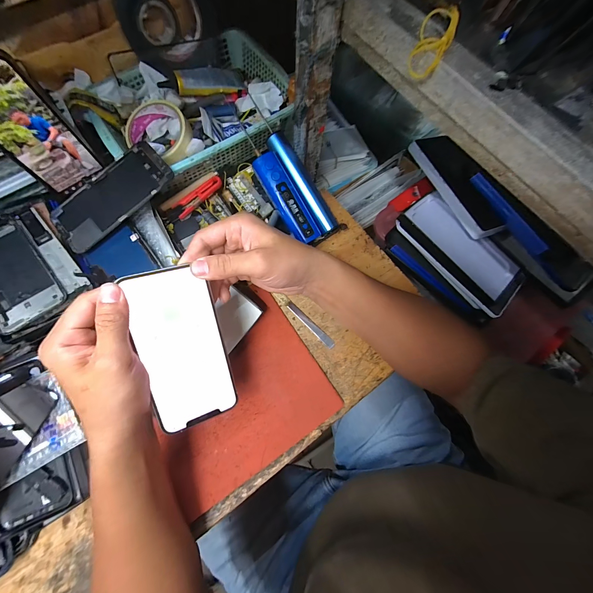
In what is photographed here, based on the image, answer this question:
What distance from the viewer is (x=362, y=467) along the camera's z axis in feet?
1.497

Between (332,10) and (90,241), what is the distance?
0.350 meters

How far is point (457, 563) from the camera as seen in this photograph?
212mm

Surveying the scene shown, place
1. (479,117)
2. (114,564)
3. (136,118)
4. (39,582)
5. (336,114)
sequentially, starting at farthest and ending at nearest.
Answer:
(336,114), (136,118), (39,582), (114,564), (479,117)

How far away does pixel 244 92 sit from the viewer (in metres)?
0.437

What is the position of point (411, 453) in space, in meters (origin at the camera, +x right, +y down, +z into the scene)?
(0.179, 0.243, 0.420)

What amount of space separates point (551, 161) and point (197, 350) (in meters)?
0.317

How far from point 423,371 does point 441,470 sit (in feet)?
0.385

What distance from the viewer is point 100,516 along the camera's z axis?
22.1 cm

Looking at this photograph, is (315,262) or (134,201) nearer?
(315,262)

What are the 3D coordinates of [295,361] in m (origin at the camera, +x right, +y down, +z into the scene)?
(-0.002, 0.085, 0.355)

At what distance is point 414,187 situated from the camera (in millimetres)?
459

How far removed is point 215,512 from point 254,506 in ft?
0.728

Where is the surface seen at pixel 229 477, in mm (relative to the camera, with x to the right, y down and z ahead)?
(-78, 210, 315)

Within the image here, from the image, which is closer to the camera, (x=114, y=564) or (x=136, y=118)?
(x=114, y=564)

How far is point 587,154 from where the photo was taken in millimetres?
178

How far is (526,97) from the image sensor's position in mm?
191

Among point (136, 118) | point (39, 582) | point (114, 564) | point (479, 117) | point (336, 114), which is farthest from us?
point (336, 114)

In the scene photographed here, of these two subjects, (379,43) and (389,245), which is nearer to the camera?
(379,43)

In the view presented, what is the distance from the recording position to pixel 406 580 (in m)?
0.233

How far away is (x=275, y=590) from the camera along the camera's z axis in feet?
1.355

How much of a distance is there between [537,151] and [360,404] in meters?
0.382

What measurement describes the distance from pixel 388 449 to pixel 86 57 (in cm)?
68.9
